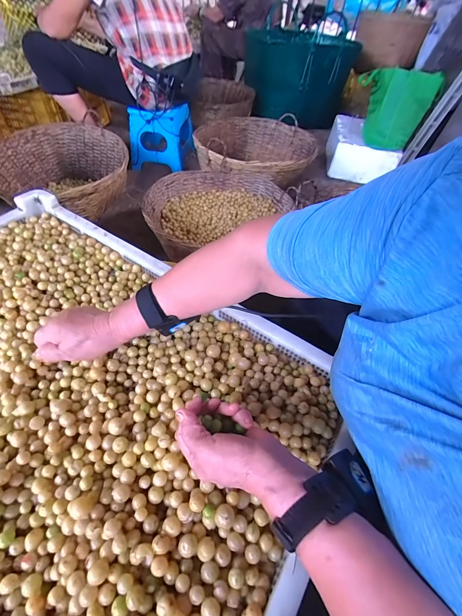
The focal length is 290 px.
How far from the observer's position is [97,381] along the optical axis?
0.425m

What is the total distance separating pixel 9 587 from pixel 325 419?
0.394 m

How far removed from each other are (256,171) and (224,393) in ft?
3.029

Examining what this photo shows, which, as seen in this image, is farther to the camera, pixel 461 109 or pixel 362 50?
pixel 362 50

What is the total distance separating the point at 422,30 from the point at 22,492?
2514 mm

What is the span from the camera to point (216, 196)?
1.129m

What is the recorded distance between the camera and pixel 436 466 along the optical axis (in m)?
0.206

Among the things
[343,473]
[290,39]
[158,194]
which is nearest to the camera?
[343,473]

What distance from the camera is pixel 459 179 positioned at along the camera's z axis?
17.7cm

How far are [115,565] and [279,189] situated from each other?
1.067 meters

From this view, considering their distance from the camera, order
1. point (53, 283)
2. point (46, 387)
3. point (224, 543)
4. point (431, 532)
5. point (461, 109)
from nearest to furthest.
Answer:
point (431, 532), point (224, 543), point (46, 387), point (53, 283), point (461, 109)

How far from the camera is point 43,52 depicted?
1.006 m

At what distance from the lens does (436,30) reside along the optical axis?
152.6cm

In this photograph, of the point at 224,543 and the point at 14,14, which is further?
the point at 14,14

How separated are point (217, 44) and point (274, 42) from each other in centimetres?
54.7

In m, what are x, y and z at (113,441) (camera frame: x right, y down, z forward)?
(-0.151, 0.172, 0.373)

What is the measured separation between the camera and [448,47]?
1.279m

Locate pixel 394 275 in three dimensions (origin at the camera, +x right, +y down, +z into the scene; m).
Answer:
(0.123, -0.025, 0.218)

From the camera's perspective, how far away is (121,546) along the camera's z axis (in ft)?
0.983

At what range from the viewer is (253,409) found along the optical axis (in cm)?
39.5

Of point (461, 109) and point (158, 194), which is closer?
point (158, 194)

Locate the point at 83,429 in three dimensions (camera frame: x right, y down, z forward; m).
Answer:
(-0.197, 0.162, 0.386)

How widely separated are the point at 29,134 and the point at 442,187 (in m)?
1.430
